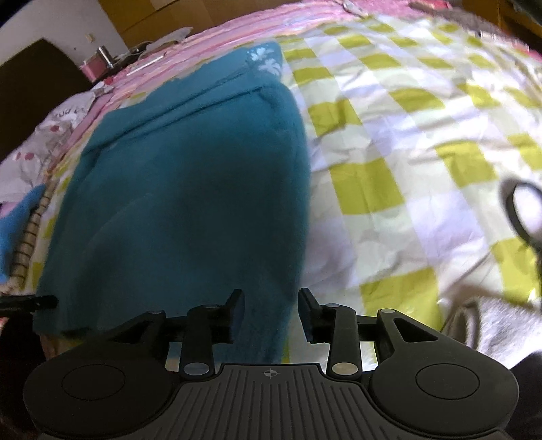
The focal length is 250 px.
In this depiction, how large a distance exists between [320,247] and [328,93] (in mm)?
214

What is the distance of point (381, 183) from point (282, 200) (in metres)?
0.085

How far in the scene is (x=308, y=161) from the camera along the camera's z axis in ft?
0.721

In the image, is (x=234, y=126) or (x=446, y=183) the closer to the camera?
(x=446, y=183)

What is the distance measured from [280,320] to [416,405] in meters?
0.124

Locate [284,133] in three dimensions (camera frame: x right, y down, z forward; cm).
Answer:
(1.3, -10.1, 23.9)

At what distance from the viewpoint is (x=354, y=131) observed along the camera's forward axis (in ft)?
0.770

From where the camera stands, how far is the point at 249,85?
1.000 ft

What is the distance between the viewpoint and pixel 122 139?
1.197 feet

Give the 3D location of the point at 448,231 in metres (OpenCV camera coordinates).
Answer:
(0.133, -0.002, 0.156)

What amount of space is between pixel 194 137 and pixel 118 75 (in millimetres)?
1291

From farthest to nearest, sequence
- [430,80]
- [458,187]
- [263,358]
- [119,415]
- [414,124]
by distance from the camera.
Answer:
[430,80] → [414,124] → [458,187] → [263,358] → [119,415]

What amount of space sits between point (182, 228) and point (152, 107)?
0.289 meters

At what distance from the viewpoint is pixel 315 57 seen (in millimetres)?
350

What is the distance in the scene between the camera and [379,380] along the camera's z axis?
0.160 ft

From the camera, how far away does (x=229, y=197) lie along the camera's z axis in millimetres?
219

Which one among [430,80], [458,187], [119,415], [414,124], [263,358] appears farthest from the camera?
[430,80]

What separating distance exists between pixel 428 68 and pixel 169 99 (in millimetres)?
426

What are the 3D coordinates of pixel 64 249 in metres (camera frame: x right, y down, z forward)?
(-0.308, 0.022, 0.281)

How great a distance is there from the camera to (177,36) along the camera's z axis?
1088 millimetres

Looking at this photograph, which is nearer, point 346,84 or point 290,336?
point 290,336

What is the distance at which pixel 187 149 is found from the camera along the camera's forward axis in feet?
0.928
